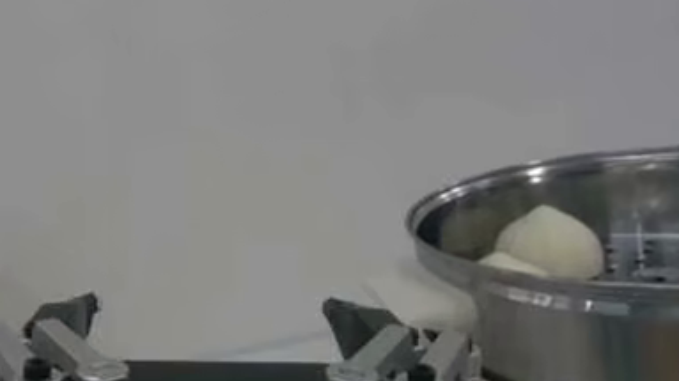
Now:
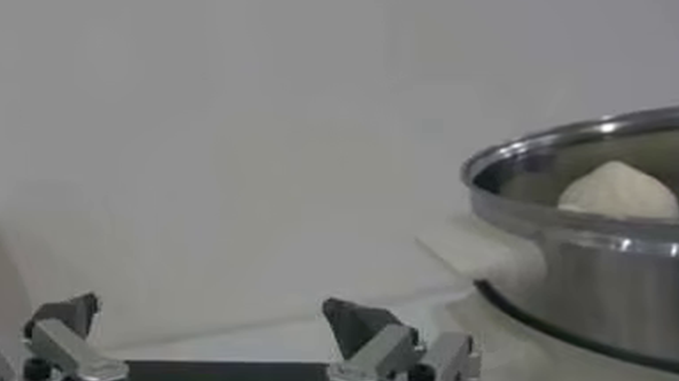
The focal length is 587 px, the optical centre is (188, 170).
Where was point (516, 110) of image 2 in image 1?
[464, 147]
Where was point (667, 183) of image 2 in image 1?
[589, 223]
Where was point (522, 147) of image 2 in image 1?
[460, 192]
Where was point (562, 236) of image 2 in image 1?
[493, 289]
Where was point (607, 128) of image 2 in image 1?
[535, 172]
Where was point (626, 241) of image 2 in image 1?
[548, 297]
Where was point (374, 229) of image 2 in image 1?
[335, 261]
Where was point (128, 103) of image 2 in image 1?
[96, 143]
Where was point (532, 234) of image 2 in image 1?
[466, 284]
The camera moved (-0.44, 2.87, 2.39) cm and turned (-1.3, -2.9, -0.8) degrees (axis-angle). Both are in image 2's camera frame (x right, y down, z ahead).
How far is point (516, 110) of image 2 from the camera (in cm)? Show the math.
In image 1: (464, 147)
Lens distortion: small
With the camera's turn undone = (464, 147) rotated by (1.3, 2.9, 0.8) degrees = (502, 137)
Shift in y = 137 − 110 = 27 px
Pixels from centre = 137 − 170 = -33 px
Depth = (focal length × move down − pixels from centre × move ahead) / shift = (587 × 2.87 − (-33) × 2.39) / 27 = (1684.69 − (-78.87)) / 27 = 1763.56 / 27 = 65.3 cm
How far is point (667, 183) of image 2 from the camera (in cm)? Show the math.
In image 1: (589, 223)
Lens distortion: too large to triangulate
Depth by eye ≈ 45.0 cm
